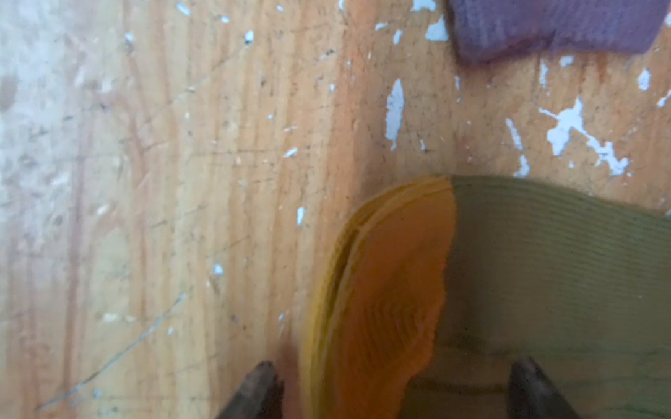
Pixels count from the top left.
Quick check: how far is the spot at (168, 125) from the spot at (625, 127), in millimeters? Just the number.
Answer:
136
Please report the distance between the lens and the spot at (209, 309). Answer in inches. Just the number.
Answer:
4.4
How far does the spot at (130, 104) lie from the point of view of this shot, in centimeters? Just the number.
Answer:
9.4
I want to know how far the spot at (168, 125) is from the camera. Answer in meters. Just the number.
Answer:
0.097
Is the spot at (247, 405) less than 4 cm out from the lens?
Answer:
no
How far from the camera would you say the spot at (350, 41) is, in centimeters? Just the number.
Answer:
9.9
